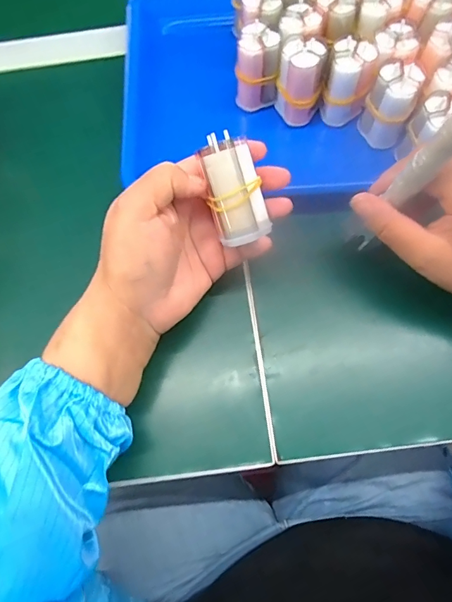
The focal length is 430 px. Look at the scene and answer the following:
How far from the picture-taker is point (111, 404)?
0.274 meters

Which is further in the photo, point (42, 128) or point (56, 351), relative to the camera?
point (42, 128)

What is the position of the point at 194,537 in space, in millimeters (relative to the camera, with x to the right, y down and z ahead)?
(-31, 236, 426)

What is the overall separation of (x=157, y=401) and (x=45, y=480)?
0.118 meters

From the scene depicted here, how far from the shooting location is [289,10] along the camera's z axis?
343 millimetres

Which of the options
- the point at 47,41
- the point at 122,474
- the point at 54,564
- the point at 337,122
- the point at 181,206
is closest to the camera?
the point at 54,564

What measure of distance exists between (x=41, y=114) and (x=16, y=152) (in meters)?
0.048

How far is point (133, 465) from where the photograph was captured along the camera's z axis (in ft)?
1.094

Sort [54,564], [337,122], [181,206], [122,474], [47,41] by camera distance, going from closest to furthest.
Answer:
1. [54,564]
2. [181,206]
3. [122,474]
4. [337,122]
5. [47,41]

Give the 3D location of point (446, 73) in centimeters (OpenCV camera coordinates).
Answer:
(16.4, -16.9, 31.7)

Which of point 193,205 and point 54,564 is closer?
point 54,564

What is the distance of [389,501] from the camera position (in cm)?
40.1

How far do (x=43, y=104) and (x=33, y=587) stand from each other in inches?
16.39

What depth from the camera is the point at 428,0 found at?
339 mm

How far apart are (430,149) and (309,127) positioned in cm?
18.7

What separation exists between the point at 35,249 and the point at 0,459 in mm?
269

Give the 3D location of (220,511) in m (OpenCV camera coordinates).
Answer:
(-0.006, 0.219, 0.442)

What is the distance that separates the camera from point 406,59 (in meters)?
0.332

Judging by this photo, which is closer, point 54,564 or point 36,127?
point 54,564

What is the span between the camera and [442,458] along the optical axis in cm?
42.9

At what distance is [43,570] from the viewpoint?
0.764 ft

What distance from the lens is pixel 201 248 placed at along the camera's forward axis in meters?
0.306

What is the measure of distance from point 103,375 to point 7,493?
0.079m
